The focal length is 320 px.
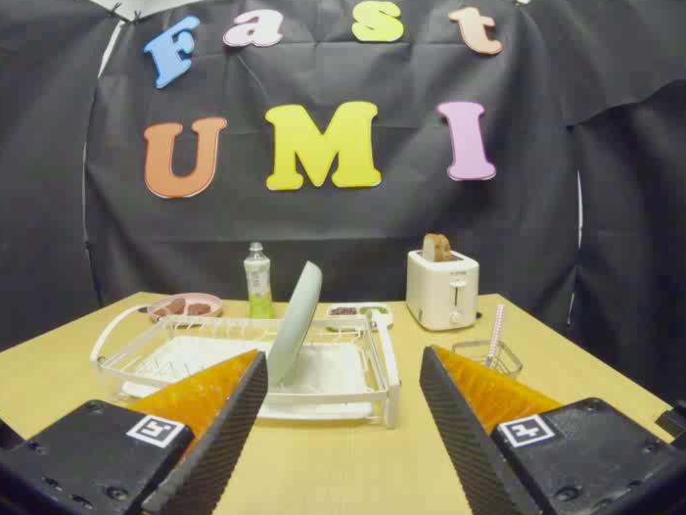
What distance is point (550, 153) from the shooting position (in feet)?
2.73

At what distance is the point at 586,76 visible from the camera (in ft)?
2.00

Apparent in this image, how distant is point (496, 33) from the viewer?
2.524 ft

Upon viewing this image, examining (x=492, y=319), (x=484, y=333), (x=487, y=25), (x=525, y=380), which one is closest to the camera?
(x=525, y=380)

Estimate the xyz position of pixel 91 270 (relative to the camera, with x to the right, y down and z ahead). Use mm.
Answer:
(-914, 85, 873)

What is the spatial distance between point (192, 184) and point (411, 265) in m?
0.71

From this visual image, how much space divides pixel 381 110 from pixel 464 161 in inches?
12.27

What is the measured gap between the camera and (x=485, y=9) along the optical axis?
0.74m

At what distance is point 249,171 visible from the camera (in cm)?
88.5

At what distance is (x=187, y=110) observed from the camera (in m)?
0.84

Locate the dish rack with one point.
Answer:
(359, 387)

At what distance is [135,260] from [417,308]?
90.0cm

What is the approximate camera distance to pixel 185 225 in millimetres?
899

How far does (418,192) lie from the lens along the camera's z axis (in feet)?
2.92

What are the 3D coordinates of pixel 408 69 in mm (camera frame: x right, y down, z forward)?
(214, -695, 833)

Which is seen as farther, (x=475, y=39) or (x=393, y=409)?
(x=475, y=39)

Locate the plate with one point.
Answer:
(295, 322)

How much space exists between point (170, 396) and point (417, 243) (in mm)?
873

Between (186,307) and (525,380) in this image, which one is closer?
(525,380)
